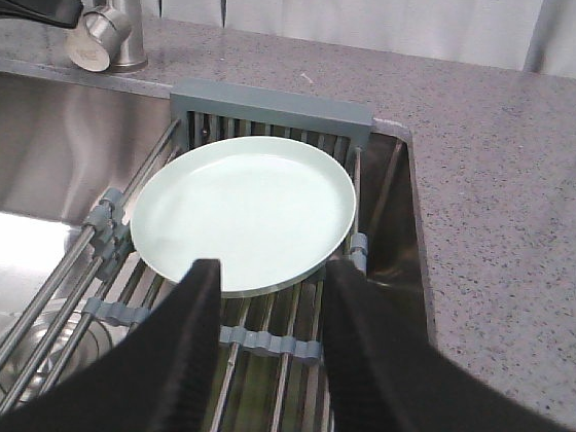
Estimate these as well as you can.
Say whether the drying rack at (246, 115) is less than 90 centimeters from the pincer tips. Yes.
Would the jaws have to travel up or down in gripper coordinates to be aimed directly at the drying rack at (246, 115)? Down.
